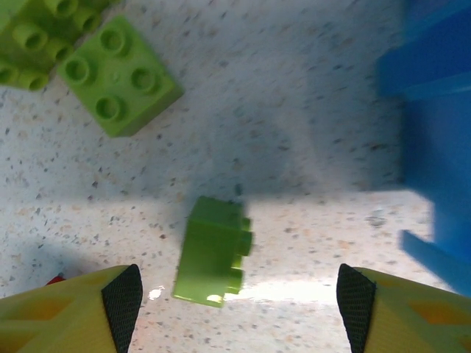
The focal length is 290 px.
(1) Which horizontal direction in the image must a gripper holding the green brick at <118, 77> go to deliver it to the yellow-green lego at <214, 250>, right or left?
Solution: right
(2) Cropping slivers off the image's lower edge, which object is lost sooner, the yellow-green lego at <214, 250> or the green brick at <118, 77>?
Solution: the yellow-green lego
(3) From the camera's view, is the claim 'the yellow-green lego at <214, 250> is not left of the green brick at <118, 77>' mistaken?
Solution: no
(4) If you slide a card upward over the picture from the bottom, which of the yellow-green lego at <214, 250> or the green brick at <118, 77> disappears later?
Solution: the green brick
